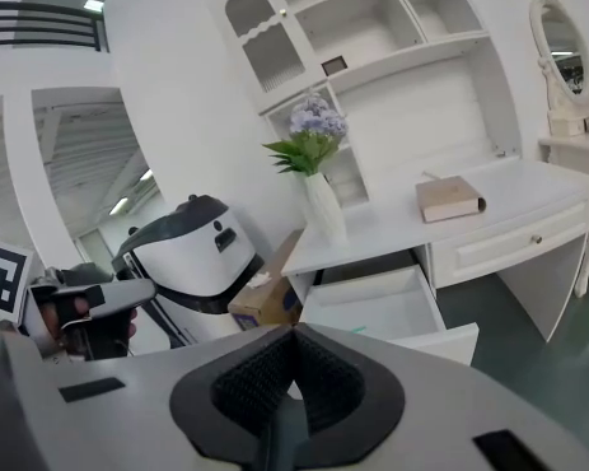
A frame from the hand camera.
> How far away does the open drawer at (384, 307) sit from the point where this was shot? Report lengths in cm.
50.9cm
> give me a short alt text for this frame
Robot workspace with white furniture
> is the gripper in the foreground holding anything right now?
No, it doesn't appear to be holding anything.
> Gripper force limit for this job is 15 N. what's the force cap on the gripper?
15 N
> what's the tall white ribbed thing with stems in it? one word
Vase
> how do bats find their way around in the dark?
Most bats use echolocation, making calls and listening for the echoes.
